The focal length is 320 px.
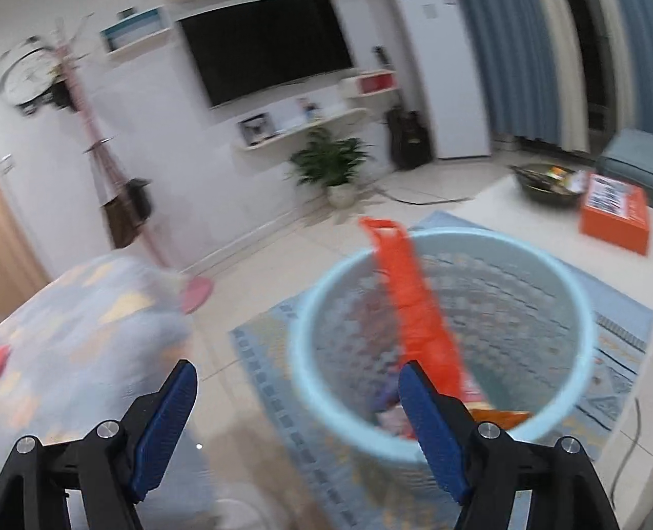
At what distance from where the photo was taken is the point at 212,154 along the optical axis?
169.4 cm

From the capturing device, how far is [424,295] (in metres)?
0.291

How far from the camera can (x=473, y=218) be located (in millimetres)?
814

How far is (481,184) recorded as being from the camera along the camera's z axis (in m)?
1.892

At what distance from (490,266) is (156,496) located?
371 mm

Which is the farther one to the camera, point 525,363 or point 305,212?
point 305,212

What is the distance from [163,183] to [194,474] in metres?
1.767

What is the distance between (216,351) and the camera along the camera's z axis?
124.8 centimetres

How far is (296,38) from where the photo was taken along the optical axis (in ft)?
5.325

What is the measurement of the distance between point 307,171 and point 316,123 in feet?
1.072

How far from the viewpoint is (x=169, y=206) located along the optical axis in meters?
1.655

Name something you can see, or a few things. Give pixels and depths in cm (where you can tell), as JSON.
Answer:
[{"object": "coat stand", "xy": [87, 117], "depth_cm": 106.8}, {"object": "potted plant", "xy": [331, 164], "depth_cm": 187.0}, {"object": "dark bowl", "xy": [544, 182], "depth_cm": 77.3}, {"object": "orange-red bag", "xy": [419, 308], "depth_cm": 28.3}, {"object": "low white table", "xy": [624, 272]}, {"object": "orange box", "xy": [616, 210]}]

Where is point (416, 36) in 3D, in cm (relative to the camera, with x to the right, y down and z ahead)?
(69.1, -168.2, 179.8)

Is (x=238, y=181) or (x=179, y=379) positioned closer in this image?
(x=179, y=379)

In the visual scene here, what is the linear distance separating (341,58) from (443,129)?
95.1cm

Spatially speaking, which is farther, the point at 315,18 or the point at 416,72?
the point at 416,72

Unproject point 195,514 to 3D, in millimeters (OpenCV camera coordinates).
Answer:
(-81, 157, 140)

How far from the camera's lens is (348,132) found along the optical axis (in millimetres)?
2122
